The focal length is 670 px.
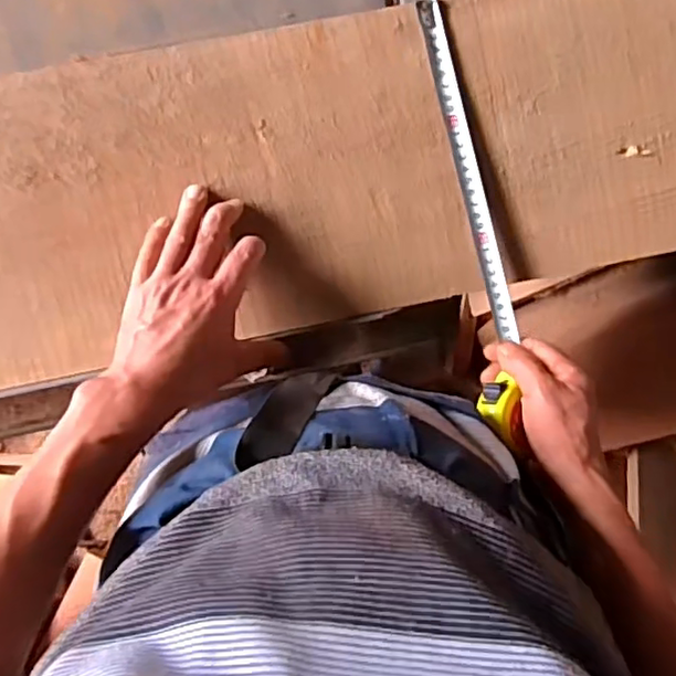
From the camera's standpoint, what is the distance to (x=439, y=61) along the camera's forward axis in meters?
0.528

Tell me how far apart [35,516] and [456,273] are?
351 millimetres

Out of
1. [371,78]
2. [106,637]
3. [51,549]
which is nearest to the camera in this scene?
[106,637]

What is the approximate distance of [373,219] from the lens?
1.816 ft

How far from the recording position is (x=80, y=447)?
0.437 metres

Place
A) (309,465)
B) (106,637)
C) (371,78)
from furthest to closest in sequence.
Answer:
(371,78), (309,465), (106,637)

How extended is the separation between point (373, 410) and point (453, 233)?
18.9 centimetres

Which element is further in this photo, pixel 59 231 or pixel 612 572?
pixel 59 231

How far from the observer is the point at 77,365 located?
58.4 centimetres

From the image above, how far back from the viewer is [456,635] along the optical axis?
0.287 metres

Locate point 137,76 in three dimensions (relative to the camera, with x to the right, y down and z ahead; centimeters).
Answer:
(-15.8, -21.1, 53.3)

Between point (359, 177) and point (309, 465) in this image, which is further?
point (359, 177)

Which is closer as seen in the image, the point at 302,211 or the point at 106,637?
the point at 106,637

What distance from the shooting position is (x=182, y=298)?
50.1cm

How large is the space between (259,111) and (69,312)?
0.744 ft

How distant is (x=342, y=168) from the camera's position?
0.546m

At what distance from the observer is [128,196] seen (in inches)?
21.65

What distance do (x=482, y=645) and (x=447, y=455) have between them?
0.150 meters

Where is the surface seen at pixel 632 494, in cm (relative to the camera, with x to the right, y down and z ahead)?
(55.1, 28.3, 125.0)

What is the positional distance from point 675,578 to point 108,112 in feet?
3.751

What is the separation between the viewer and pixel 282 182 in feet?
1.804

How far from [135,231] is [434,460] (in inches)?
12.18

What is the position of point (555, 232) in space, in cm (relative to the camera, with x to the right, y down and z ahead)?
(18.7, -9.2, 55.7)
